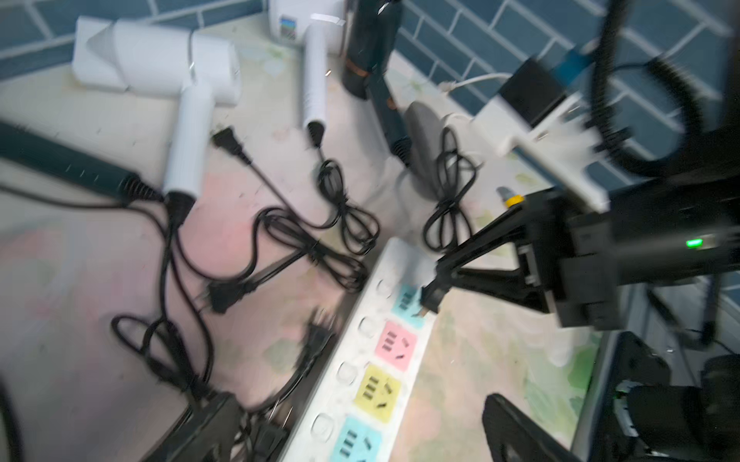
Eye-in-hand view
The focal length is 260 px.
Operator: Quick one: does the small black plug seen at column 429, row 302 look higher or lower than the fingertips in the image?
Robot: Higher.
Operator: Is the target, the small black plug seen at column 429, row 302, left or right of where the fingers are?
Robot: Right.
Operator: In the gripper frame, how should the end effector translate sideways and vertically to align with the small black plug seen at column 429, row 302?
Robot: 59 mm to the right; 54 mm down.
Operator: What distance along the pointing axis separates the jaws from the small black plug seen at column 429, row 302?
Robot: 119 mm.
